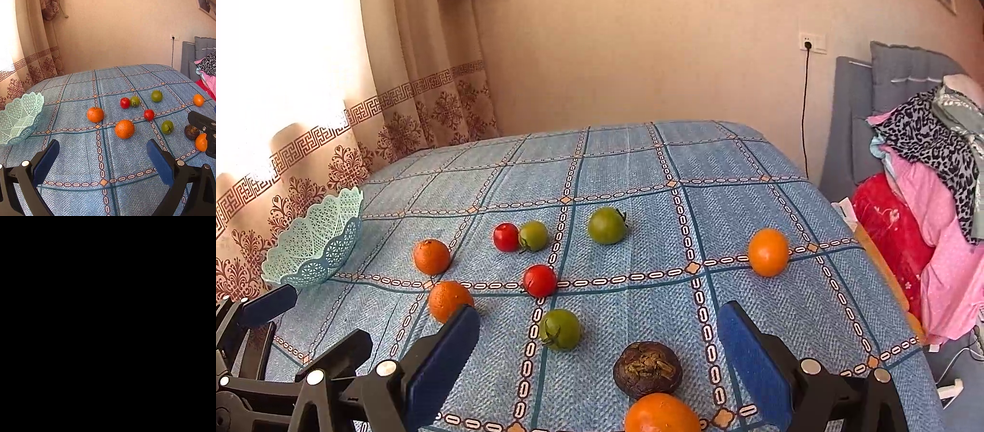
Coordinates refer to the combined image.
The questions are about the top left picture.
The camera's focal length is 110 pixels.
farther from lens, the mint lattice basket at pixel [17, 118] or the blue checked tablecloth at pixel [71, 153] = The mint lattice basket.
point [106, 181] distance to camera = 14.7cm.
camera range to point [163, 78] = 39.4cm.
